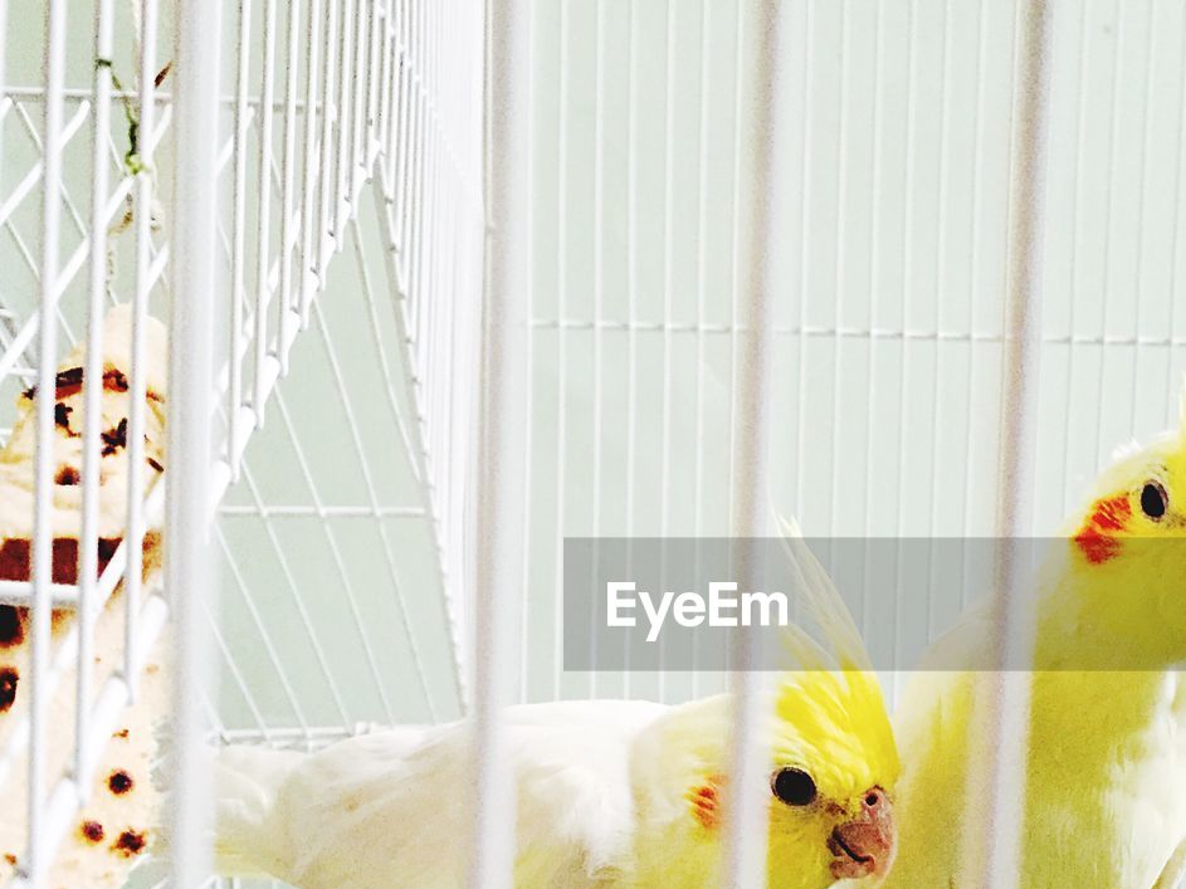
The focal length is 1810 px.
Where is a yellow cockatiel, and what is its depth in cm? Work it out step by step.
Pixel: (579, 826)
Edges: (221, 869), (897, 763)
Apparent size = √((897 - 221)² + (869 - 763)²) = 684 px
True size ≈ 14.5 cm
Depth = focal length · true size / apparent size = 1810 · 14.5 / 684 = 38.4 cm
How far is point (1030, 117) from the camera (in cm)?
22.2
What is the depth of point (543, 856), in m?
0.372
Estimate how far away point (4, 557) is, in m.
0.325
